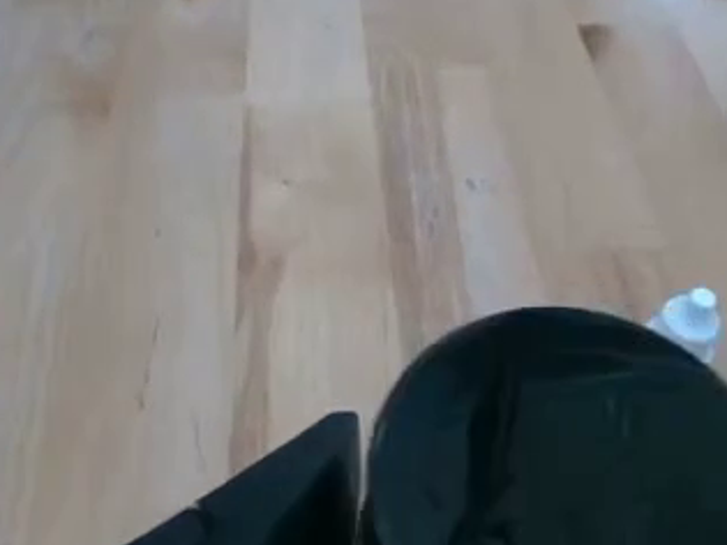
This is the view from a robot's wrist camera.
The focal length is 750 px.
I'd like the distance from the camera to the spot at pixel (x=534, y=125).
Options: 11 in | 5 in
11 in
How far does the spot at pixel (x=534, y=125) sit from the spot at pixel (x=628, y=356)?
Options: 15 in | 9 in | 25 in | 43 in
9 in
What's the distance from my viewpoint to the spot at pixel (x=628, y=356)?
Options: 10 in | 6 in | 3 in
3 in
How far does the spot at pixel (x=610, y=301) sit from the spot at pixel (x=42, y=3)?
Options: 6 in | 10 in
10 in
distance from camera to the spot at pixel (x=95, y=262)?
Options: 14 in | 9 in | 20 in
9 in
